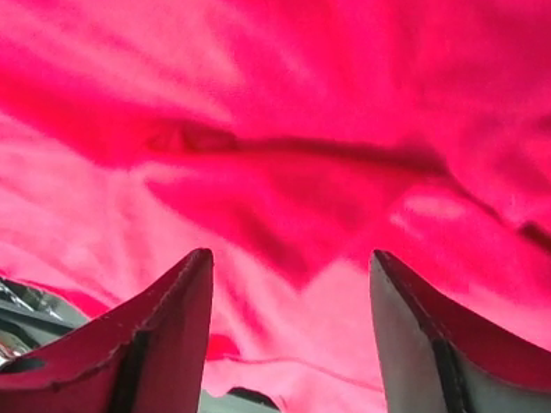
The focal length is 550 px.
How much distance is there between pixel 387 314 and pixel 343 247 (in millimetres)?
66

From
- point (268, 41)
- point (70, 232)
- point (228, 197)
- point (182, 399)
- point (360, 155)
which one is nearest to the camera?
point (182, 399)

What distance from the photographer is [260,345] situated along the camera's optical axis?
0.315 meters

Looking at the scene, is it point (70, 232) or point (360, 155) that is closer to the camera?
point (360, 155)

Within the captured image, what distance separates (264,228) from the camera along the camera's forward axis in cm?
19.7

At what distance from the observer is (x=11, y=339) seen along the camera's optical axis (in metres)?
0.562

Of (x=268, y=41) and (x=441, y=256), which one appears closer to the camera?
(x=268, y=41)

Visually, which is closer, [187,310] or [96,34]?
[187,310]

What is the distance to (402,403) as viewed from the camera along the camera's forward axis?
0.351ft

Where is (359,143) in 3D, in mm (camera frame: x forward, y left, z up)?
(157, -24, 18)

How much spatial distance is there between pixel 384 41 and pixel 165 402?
3.64 inches

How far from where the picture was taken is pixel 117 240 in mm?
286

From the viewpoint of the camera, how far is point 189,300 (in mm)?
115

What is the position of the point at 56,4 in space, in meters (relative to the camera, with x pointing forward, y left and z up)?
(0.164, 0.066, 0.061)

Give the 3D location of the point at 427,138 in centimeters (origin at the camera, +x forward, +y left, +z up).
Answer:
(14.4, -4.1, 1.8)

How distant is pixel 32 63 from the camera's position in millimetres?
192

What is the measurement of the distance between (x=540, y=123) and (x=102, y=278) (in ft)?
0.913

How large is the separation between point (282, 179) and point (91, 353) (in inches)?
4.17

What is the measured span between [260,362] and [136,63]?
218mm

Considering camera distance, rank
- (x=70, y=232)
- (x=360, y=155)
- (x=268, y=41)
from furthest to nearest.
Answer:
(x=70, y=232), (x=360, y=155), (x=268, y=41)

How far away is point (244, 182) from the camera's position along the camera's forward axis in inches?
7.18

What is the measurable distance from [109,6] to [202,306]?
8.8 centimetres

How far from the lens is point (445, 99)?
13.3cm
